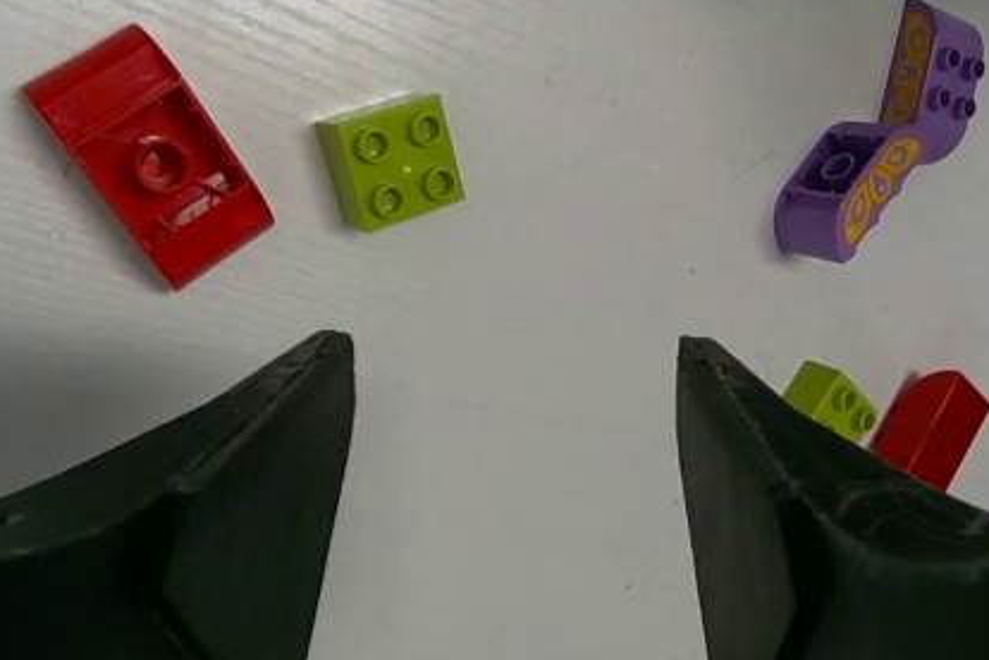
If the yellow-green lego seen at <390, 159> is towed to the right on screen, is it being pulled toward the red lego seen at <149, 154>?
no
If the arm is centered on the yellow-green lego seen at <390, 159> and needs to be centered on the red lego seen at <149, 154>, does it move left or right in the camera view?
left
